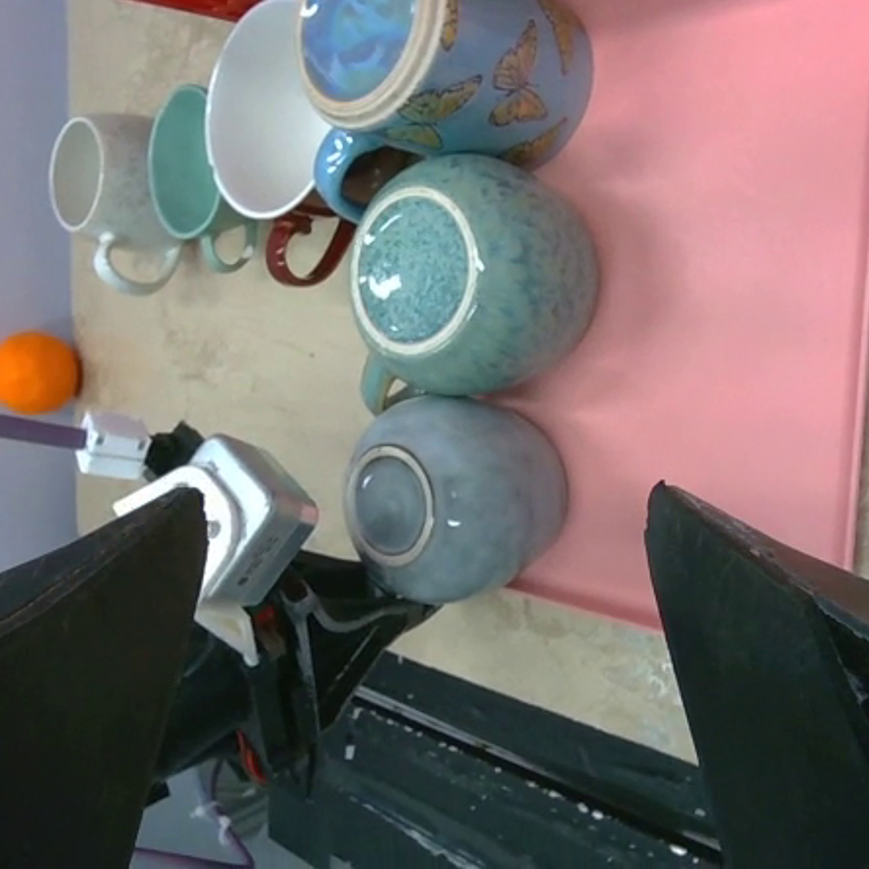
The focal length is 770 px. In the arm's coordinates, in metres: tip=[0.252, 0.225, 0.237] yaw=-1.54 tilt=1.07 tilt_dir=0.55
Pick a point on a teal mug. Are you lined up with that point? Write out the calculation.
Teal mug: pixel (190, 208)
Going straight down, the gripper lands at: (792, 452)
Gap right in the image: about -0.363 m
Gap up in the image: about 0.150 m
Image right, in the arm's axes = (cos(yaw), sin(yaw)) = (cos(-1.54), sin(-1.54)) = (0.031, -1.000)
Image up, in the arm's axes = (-sin(yaw), cos(yaw)) = (1.000, 0.031)
Move = gap right * image right + gap up * image up = -0.363 * (0.031, -1.000) + 0.150 * (1.000, 0.031) = (0.139, 0.368) m
Goal = tip + move = (0.252, 0.225) + (0.139, 0.368) = (0.391, 0.593) m
Distance to move = sqrt(0.139^2 + 0.368^2) = 0.393 m
Lined up (within 0.02 m)? 0.393 >= 0.02, so no
